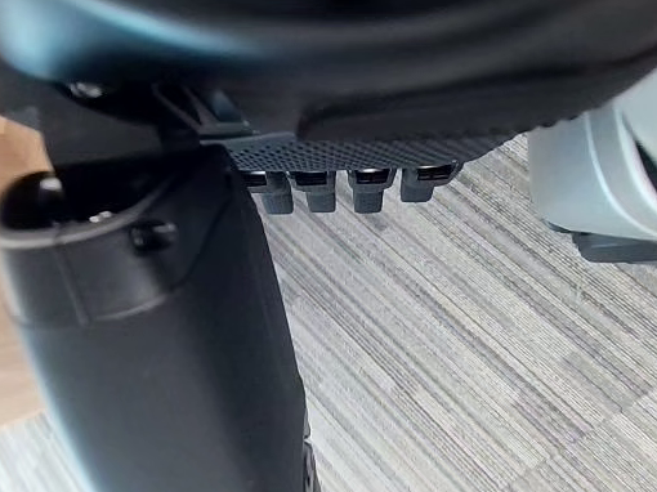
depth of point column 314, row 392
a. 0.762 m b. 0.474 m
a.
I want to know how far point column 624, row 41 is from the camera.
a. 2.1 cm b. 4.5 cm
b.
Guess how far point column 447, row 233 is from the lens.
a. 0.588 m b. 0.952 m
a.
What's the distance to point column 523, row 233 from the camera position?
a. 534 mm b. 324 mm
a.
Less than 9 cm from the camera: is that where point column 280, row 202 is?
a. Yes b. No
b.
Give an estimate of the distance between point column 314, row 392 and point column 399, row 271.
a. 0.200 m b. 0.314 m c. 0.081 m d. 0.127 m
b.
